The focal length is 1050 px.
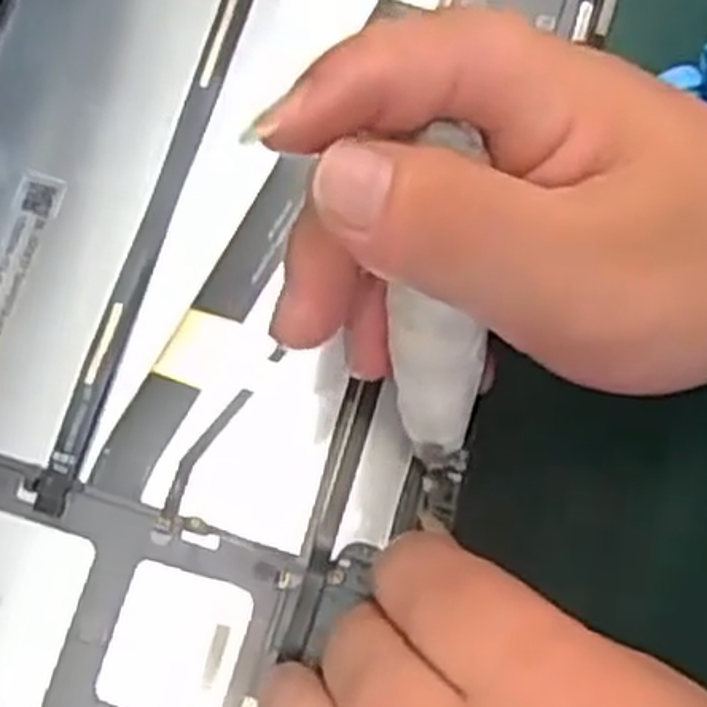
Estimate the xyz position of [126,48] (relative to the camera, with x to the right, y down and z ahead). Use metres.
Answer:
(-0.059, -0.080, 0.270)

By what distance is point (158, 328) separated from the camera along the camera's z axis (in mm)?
250

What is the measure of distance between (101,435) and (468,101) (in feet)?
0.389

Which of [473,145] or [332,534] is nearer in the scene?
[473,145]

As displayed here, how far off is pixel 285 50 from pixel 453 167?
4.17 inches

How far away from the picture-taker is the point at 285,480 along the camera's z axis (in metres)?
0.244

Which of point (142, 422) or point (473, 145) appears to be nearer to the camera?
point (473, 145)

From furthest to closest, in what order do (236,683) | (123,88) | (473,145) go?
(123,88), (236,683), (473,145)

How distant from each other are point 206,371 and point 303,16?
0.316ft

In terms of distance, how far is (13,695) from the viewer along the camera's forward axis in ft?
0.753

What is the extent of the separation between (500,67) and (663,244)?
41 mm

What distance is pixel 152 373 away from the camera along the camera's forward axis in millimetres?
248

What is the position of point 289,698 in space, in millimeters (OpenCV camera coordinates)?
(-13, 70, 212)

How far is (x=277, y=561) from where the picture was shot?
0.785 ft

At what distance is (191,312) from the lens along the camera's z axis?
0.826ft

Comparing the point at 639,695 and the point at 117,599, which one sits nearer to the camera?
the point at 639,695

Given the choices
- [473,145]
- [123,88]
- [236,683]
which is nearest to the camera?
[473,145]

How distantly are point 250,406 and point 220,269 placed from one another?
0.034 m

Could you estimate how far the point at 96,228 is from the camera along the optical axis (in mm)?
256

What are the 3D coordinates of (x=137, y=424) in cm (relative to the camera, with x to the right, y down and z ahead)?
(-5.1, 1.7, 24.5)

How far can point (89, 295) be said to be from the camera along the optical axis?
0.823 feet

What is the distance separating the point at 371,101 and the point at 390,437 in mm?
92

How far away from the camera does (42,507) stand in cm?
23.8
